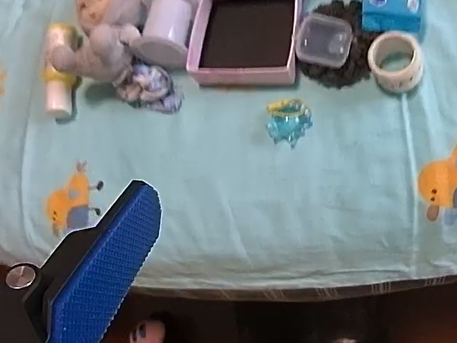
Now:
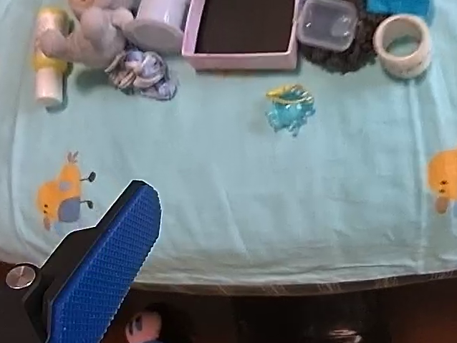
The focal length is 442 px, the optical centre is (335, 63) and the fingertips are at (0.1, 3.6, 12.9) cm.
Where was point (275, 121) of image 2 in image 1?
[274, 133]
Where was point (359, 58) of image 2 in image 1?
[354, 73]
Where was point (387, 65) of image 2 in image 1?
[381, 80]
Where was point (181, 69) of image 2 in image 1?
[186, 83]
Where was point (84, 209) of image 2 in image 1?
[92, 216]
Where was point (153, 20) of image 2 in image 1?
[159, 37]
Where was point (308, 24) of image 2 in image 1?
[305, 41]
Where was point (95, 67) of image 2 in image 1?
[103, 81]
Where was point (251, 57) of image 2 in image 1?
[252, 72]
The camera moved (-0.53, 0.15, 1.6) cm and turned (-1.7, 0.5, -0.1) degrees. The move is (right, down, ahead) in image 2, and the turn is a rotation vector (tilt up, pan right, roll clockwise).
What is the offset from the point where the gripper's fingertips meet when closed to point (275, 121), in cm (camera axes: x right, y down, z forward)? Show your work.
In image 1: (274, 133)
Lens distortion: small
With the camera's turn undone = (274, 133) rotated by (1.7, -0.5, 0.1) degrees = (270, 120)
Parallax in x = 270 - 275 = -5 px, too small to triangulate
Estimated depth ~ 28.1 cm
Right of the camera = (x - centre x) * depth / focal length = (275 - 335) * 28.1 / 442 = -3.8 cm
Down from the camera = (y - centre y) * depth / focal length = (121 - 63) * 28.1 / 442 = 3.7 cm
Offset = (right, down, depth) - fingertips = (-3.8, 3.7, 28.1) - (0.1, 3.6, 12.9) = (-3.9, 0.1, 15.2) cm
Between the fingers? no
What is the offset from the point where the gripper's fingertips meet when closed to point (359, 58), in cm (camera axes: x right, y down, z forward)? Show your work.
In image 1: (354, 73)
Lens distortion: small
With the camera's turn undone = (354, 73) rotated by (1.7, -0.5, 0.1) degrees = (350, 60)
Parallax in x = 350 - 359 = -9 px, too small to triangulate
Estimated depth ~ 28.4 cm
Right of the camera = (x - centre x) * depth / focal length = (359 - 335) * 28.4 / 442 = 1.5 cm
Down from the camera = (y - centre y) * depth / focal length = (58 - 63) * 28.4 / 442 = -0.3 cm
Offset = (right, down, depth) - fingertips = (1.5, -0.3, 28.4) - (0.1, 3.6, 12.9) = (1.4, -3.9, 15.5) cm
Between the fingers? no
